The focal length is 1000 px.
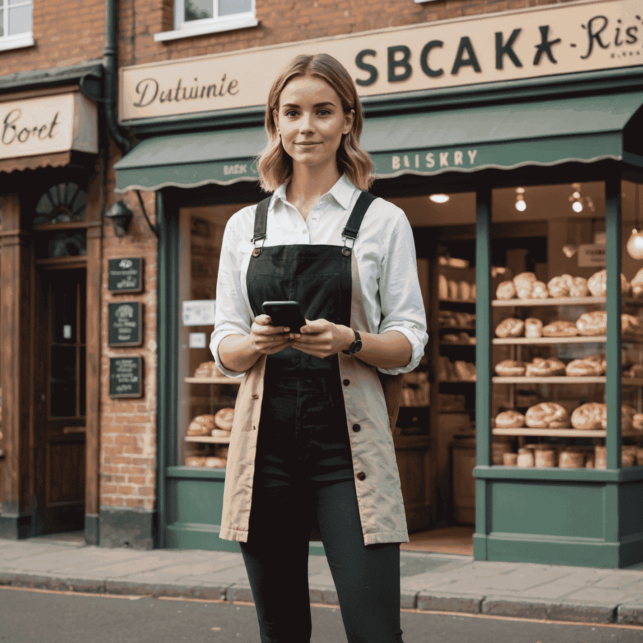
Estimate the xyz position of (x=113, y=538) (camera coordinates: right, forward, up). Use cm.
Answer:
(-195, 930, -202)

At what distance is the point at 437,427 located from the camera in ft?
33.9

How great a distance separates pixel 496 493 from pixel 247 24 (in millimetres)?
4735

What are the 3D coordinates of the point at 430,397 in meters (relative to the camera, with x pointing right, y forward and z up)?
(1.13, 10.30, -0.79)

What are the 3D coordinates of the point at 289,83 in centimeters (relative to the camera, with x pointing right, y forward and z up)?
(-9, 266, 64)

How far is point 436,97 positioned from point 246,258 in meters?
6.04

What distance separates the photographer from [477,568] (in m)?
7.80

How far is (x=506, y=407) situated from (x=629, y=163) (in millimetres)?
2240

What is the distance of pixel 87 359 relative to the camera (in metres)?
9.52

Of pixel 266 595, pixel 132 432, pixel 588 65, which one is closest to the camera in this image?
pixel 266 595

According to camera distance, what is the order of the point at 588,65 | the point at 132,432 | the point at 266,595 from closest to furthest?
the point at 266,595 → the point at 588,65 → the point at 132,432

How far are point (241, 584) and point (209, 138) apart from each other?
4009 mm

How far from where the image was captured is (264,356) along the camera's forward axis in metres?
2.61

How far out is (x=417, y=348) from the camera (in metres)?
2.62

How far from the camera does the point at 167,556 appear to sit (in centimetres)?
873

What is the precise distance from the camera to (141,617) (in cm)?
661

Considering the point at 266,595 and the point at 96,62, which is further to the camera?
the point at 96,62

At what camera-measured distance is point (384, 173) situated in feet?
26.0

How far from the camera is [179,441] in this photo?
367 inches

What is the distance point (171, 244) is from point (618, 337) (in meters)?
4.10

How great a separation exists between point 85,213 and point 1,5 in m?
2.67

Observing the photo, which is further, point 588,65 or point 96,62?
point 96,62
